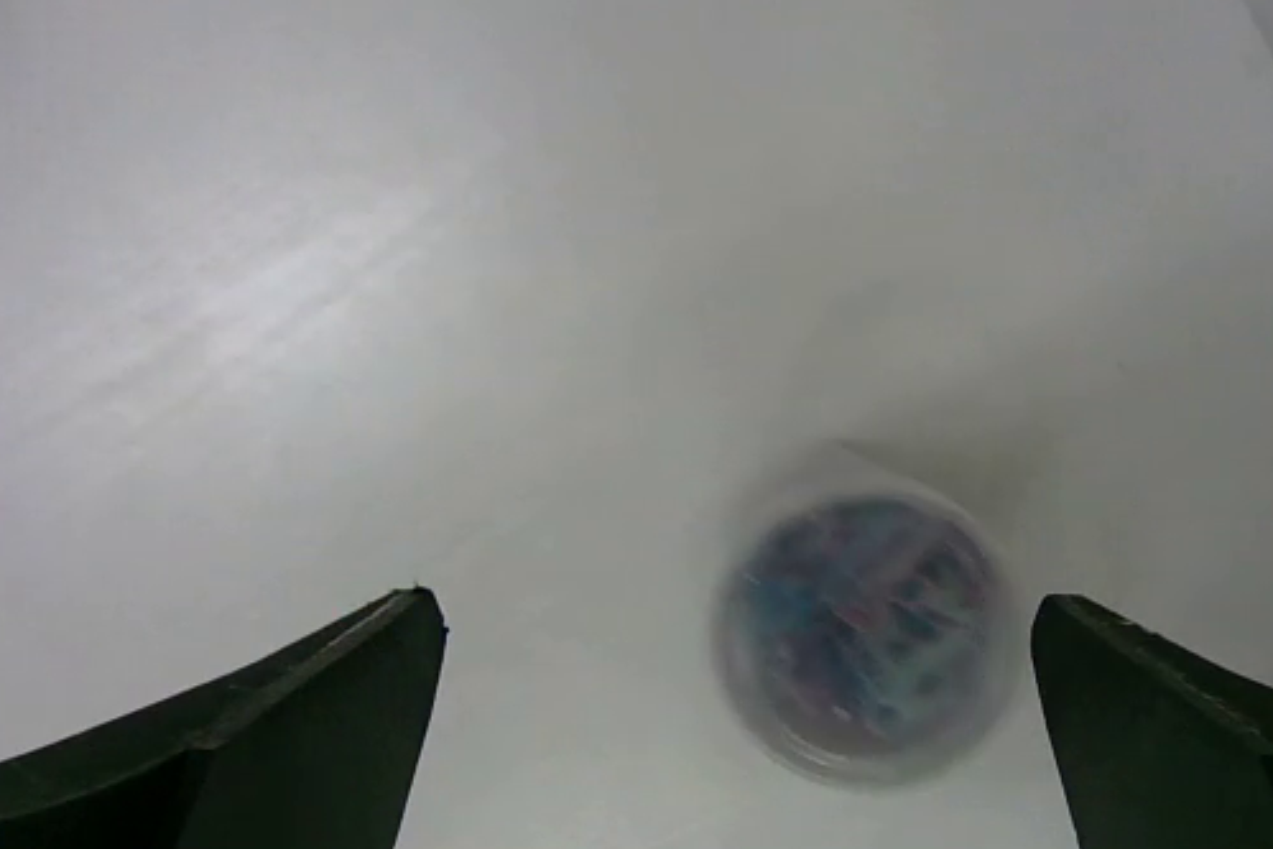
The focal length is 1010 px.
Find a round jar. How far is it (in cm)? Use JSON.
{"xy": [855, 641], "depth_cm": 20.3}
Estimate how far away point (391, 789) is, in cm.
13.2
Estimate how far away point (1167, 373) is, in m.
0.23
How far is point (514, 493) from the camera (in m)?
0.24
